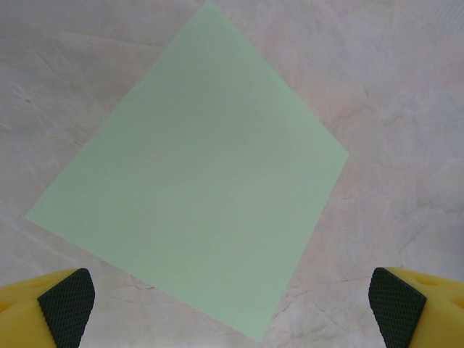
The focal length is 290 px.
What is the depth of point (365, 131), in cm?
29.7
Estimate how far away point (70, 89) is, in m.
0.163
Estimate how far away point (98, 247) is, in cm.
16.9
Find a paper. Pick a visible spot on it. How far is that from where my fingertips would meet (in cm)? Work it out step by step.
Where the fingertips would meet: pixel (230, 282), depth ≈ 9.3 cm
Paper: pixel (199, 190), depth ≈ 20.2 cm
Ahead = object depth − fingertip depth = 20.2 − 9.3 = 10.9 cm
Right of the fingertips ≈ -2.1 cm
Down from the fingertips ≈ -2.4 cm
Straight-line distance = √(ahead² + right² + down²) = √(10.9² + (-2.1)² + (-2.4)²) = 11.4 cm
